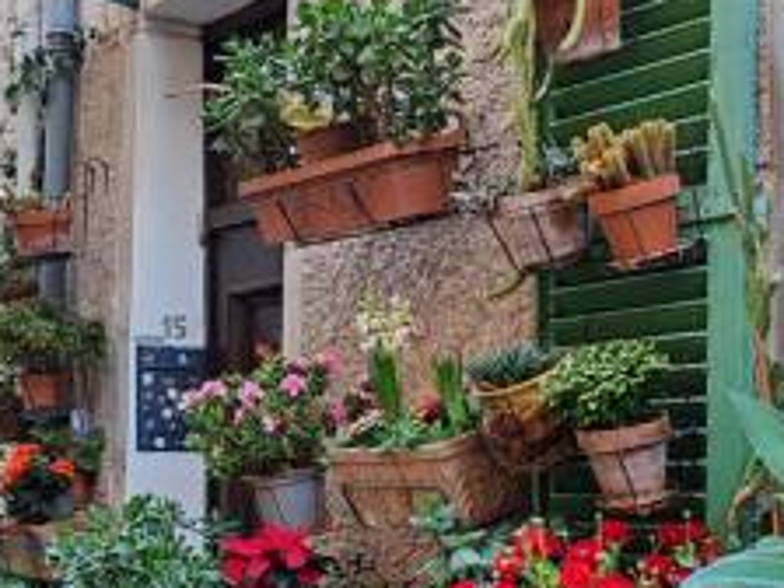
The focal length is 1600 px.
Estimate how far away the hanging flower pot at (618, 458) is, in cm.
249.0
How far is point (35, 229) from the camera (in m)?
5.039
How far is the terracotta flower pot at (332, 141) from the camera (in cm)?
312.8
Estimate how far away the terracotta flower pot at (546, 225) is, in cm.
265.8
